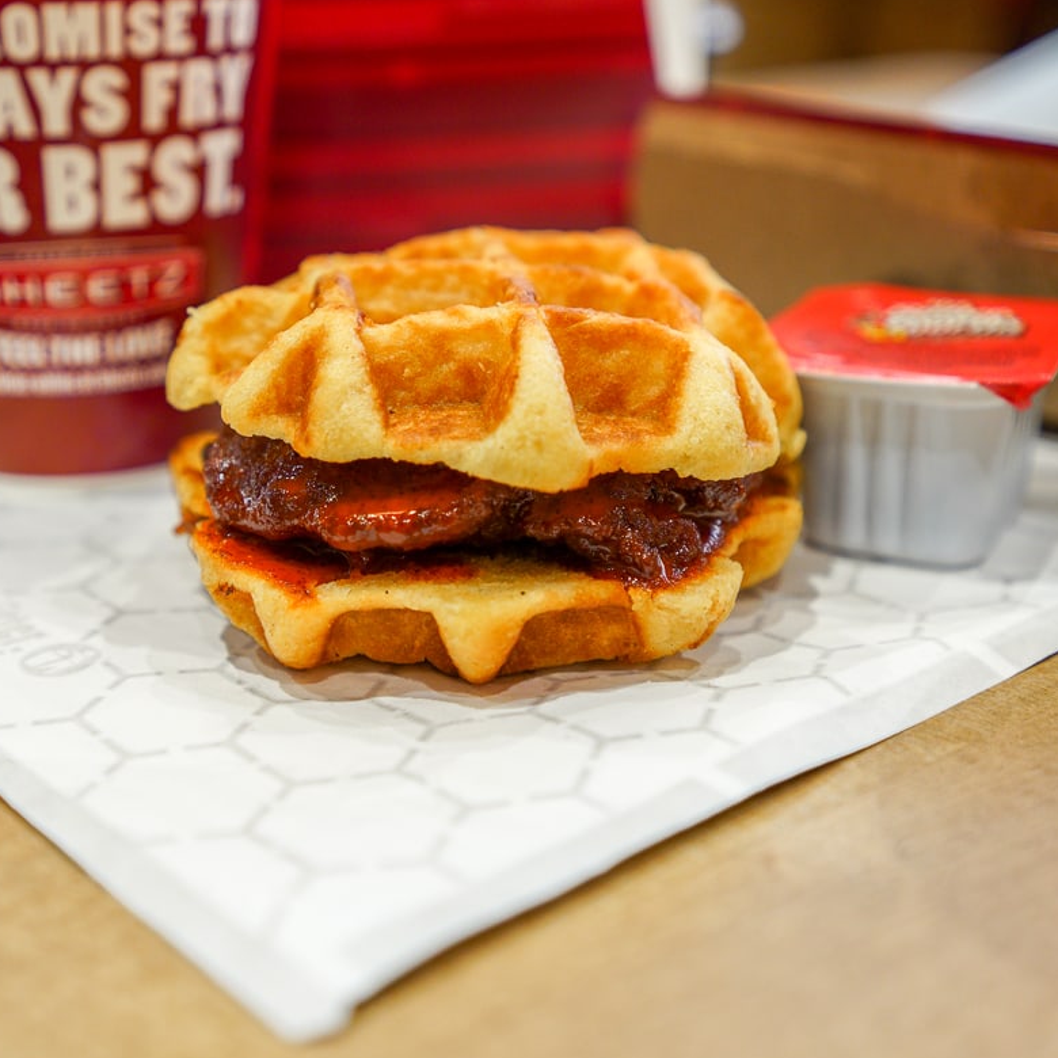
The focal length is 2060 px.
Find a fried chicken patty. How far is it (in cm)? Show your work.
Pixel: (468, 510)
Edge pixels: (208, 488), (729, 528)
Size in the image = √((729 − 208)² + (528 − 488)²) = 523 px
Physical size ≈ 7.7 cm
Depth = focal length × physical size / size in the image = 2060 × 7.7 / 523 = 30.3 cm
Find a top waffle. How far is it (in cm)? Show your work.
Pixel: (498, 358)
Edge pixels: (177, 346), (788, 376)
Size in the image = √((788 − 177)² + (376 − 346)²) = 612 px
Physical size ≈ 9.3 cm
Depth = focal length × physical size / size in the image = 2060 × 9.3 / 612 = 31.3 cm
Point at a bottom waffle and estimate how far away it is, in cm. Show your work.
Pixel: (472, 597)
Edge pixels: (208, 589), (776, 571)
Size in the image = √((776 − 208)² + (589 − 571)²) = 568 px
Physical size ≈ 8.3 cm
Depth = focal length × physical size / size in the image = 2060 × 8.3 / 568 = 30.1 cm
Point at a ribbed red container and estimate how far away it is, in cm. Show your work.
Pixel: (452, 96)
Edge pixels: (274, 148), (647, 40)
Size in the image = √((647 − 274)² + (148 − 40)²) = 388 px
Physical size ≈ 8.3 cm
Depth = focal length × physical size / size in the image = 2060 × 8.3 / 388 = 44.1 cm
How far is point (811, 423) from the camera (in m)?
0.342
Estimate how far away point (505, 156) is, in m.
0.451
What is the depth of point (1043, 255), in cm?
38.6
